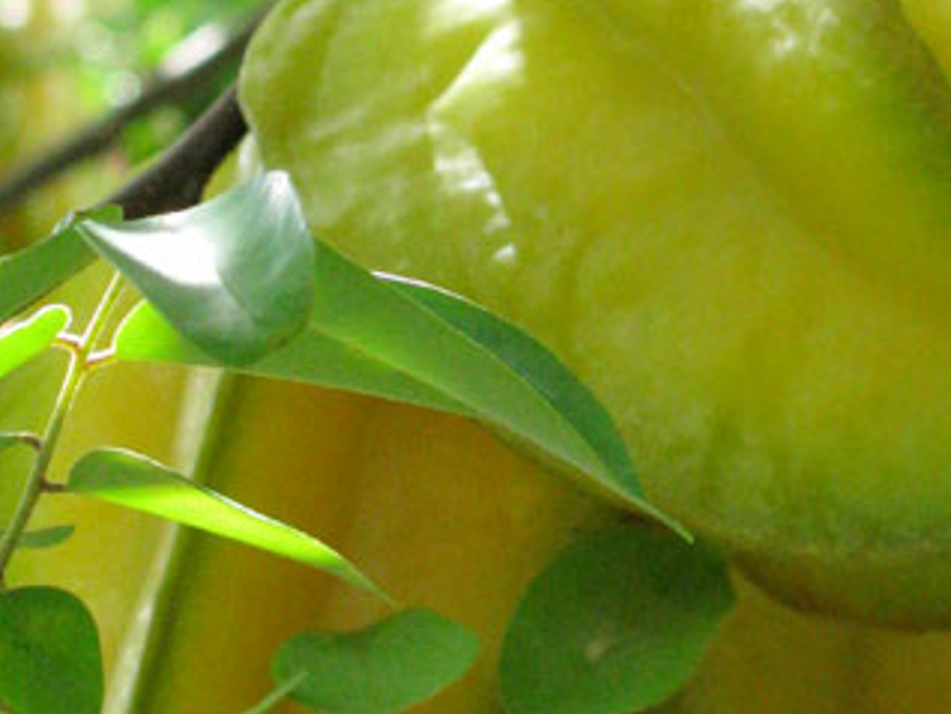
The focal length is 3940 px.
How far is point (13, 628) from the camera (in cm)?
36.5
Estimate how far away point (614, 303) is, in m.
0.387
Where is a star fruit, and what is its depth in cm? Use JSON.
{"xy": [737, 174], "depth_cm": 39.6}
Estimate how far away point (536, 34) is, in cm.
40.2
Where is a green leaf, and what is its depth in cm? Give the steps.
Location: (426, 365)
Edge pixels: (133, 276), (611, 419)
Apparent span = √((611 - 133)² + (419 - 276)²) = 499 px
Actual span ≈ 4.3 cm
Distance = focal length × actual span / apparent span = 3940 × 4.3 / 499 = 34.0 cm
